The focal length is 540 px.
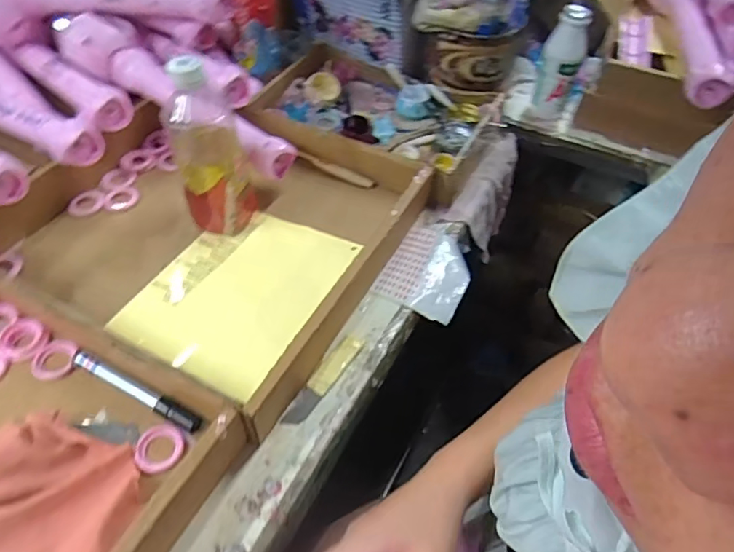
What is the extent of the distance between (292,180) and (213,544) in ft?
1.343

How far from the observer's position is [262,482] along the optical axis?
0.437m

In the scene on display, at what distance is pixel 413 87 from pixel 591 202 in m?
0.412

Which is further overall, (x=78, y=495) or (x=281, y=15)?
(x=281, y=15)

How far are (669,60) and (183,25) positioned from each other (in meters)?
0.648

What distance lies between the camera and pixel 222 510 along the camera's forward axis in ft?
1.383

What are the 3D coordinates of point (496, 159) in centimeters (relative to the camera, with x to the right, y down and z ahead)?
(16.8, -15.2, 69.3)

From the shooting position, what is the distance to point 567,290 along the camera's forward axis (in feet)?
1.036

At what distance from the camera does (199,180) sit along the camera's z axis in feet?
1.785

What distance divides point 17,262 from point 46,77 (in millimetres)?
258

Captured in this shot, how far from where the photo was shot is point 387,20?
0.698 meters

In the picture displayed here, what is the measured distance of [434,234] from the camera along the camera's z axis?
2.019 ft

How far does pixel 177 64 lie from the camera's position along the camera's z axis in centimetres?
48.0

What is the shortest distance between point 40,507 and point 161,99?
1.508 ft

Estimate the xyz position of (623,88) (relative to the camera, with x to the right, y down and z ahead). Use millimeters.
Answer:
(331, -241, 681)

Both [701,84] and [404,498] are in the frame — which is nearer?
[404,498]

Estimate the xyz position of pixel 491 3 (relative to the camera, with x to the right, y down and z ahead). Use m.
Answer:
(0.159, -0.349, 0.679)

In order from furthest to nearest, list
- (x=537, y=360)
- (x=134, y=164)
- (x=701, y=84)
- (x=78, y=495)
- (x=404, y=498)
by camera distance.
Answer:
(x=537, y=360) > (x=134, y=164) > (x=701, y=84) > (x=78, y=495) > (x=404, y=498)

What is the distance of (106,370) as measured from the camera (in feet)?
1.575

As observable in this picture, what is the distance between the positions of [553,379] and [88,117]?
54.3cm

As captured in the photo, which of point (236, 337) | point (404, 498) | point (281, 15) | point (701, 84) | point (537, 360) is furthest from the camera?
point (537, 360)

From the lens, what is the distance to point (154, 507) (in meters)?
0.375

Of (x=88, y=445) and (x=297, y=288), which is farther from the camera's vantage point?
(x=297, y=288)
